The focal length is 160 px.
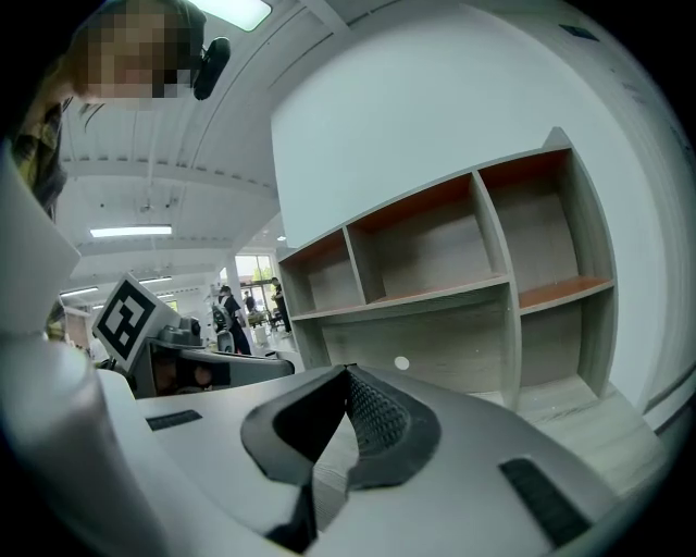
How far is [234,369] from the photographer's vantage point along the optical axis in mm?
116

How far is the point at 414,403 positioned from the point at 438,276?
0.41 meters

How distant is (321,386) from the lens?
0.08m

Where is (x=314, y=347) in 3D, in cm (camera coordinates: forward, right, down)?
(61.1, -13.1, 25.0)

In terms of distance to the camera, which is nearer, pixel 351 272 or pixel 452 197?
pixel 452 197

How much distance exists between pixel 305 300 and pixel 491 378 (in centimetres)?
67.1

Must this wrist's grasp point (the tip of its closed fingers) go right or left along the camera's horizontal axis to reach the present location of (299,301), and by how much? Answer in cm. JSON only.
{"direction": "left", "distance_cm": 17.8}

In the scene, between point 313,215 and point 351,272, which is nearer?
point 351,272

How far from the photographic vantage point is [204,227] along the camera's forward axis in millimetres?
2390

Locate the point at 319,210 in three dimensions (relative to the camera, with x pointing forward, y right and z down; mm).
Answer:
(602, -114, -285)

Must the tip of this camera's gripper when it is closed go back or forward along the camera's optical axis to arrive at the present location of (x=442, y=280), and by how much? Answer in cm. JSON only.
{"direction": "forward", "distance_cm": 29.7}

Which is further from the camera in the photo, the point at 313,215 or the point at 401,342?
the point at 313,215

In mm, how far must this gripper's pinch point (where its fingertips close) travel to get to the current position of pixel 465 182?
398

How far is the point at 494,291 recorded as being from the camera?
321 mm

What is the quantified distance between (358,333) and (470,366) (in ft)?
1.22

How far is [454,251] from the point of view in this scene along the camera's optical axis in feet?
1.24

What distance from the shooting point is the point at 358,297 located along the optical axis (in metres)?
0.55

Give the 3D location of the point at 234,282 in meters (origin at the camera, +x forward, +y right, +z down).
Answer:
(3.325, -2.610, -0.032)

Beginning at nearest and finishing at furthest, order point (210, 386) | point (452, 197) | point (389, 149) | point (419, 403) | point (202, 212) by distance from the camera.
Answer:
1. point (419, 403)
2. point (210, 386)
3. point (452, 197)
4. point (389, 149)
5. point (202, 212)

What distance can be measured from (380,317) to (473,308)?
267 mm

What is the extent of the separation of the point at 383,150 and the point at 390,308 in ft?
1.65

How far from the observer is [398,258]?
464 mm

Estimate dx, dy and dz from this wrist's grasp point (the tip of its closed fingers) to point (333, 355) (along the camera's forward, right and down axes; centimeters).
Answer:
(54.0, -5.5, 24.3)

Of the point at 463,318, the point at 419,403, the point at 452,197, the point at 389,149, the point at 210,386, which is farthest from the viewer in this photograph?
the point at 389,149

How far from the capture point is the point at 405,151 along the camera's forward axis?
1.321 ft

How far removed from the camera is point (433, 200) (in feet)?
1.13
